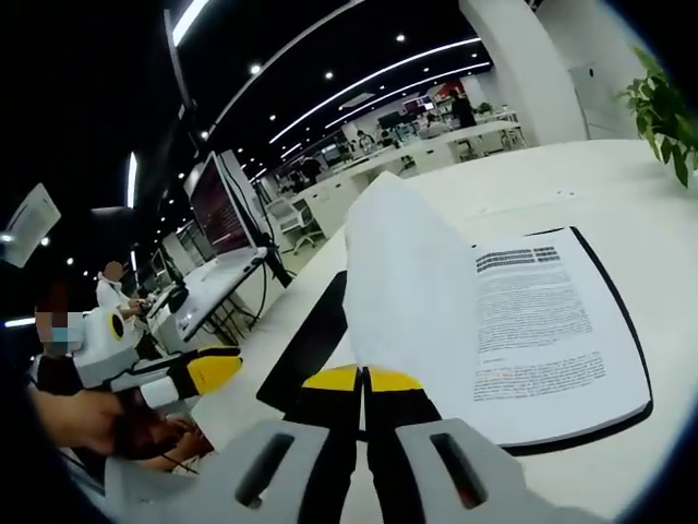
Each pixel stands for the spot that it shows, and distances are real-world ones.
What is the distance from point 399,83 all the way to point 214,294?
6.947 metres

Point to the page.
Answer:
[409, 288]

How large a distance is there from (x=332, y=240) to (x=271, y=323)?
1.175 ft

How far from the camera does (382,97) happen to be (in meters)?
5.068

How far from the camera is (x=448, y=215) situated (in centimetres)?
50.1

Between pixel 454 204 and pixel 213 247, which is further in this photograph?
pixel 213 247

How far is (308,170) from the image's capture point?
190.90 inches

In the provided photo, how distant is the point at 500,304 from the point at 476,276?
64mm

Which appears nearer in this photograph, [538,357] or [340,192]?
[538,357]

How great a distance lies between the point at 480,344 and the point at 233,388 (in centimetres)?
39.1

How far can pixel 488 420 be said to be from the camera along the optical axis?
133mm

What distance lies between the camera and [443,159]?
1.982 meters

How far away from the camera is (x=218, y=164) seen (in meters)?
0.368

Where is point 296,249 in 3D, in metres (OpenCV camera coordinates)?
(-0.939, -0.280, 3.407)

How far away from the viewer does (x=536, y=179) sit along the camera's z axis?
443 mm

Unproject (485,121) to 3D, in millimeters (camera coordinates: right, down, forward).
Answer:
(2536, -2901, 3373)

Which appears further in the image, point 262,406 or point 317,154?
point 317,154

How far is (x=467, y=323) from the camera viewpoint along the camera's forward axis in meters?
0.229
